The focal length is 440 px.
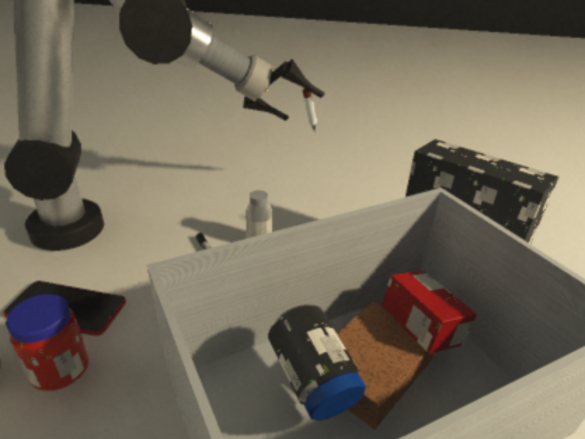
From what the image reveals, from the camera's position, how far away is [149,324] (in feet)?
1.944

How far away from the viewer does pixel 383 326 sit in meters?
0.545

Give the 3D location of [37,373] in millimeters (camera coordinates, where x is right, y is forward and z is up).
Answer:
(-284, 477, -172)

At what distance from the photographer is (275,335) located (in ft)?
1.520

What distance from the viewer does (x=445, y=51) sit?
6.494 ft

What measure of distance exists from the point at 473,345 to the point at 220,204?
1.659 feet

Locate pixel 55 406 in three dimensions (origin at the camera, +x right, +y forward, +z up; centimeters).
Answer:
(-26.8, 48.5, -21.1)

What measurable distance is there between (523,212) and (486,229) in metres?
0.065

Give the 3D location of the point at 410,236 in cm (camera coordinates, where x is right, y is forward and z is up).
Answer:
(15.6, 59.7, -2.3)

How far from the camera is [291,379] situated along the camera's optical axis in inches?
17.32

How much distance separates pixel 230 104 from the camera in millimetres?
1343

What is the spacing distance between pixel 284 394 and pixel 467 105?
3.818 feet

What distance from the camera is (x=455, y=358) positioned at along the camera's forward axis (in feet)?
1.845

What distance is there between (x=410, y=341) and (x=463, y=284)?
4.47 inches

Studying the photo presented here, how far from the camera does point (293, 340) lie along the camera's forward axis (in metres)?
0.447

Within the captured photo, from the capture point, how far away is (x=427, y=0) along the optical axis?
236.3 centimetres
